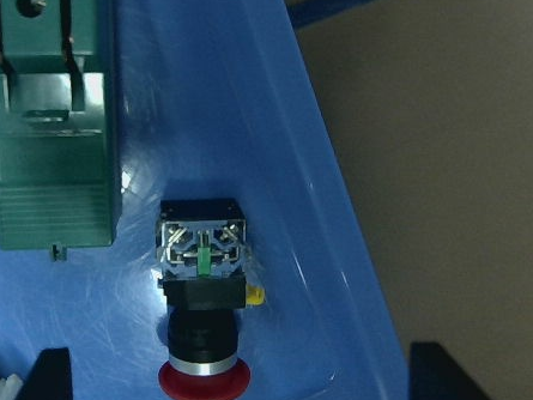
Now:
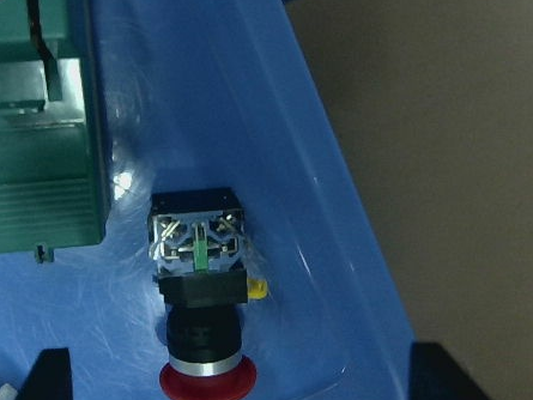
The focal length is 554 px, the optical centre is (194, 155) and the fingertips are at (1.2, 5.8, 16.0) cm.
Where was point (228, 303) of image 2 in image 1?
[227, 308]
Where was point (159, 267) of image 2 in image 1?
[165, 270]
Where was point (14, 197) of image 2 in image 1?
[34, 198]
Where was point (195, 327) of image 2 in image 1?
[195, 329]
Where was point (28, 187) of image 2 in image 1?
[47, 190]
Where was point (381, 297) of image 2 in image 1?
[370, 310]
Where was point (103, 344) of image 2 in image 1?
[106, 340]
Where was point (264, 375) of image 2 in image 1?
[257, 378]
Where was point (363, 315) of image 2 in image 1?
[353, 326]
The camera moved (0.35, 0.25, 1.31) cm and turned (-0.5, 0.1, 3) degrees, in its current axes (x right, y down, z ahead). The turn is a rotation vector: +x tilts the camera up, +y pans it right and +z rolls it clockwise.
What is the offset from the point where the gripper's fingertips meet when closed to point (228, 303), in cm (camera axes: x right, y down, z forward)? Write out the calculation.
Same point in image 1: (227, 308)
Lens distortion: small
Without the rotation = (227, 308) rotated by (0.5, -0.1, -3) degrees = (234, 301)
Disparity in x = 234 - 228 = 6 px, too small to triangulate
Depth by eye ≈ 19.7 cm
Right of the camera = (x - centre x) * depth / focal length = (228 - 194) * 19.7 / 554 = 1.2 cm
Down from the camera = (y - centre y) * depth / focal length = (303 - 155) * 19.7 / 554 = 5.3 cm
From the fingertips = (right, down, depth) - fingertips = (1.2, 5.3, 19.7) - (1.2, 5.8, 16.0) = (0.0, -0.5, 3.7) cm
Would closing now pinch that exact spot? no
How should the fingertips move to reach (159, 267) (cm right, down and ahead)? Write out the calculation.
Same point in image 1: (165, 270)
Lens distortion: small
Without the rotation = (165, 270) rotated by (0.5, -0.1, -3) degrees = (170, 266)
Disparity in x = 170 - 159 = 11 px
Pixels from centre = 170 - 194 = -24 px
Depth = (focal length * move right - pixels from centre * move ahead) / disparity = (554 * 0.35 - (-24) * 1.31) / 11 = (193.9 - (-31.44)) / 11 = 225.34 / 11 = 20.5 cm
Right of the camera = (x - centre x) * depth / focal length = (159 - 194) * 20.5 / 554 = -1.3 cm
Down from the camera = (y - centre y) * depth / focal length = (267 - 155) * 20.5 / 554 = 4.1 cm
From the fingertips = (right, down, depth) - fingertips = (-1.3, 4.1, 20.5) - (1.2, 5.8, 16.0) = (-2.5, -1.7, 4.5) cm
Would closing now pinch that exact spot? no
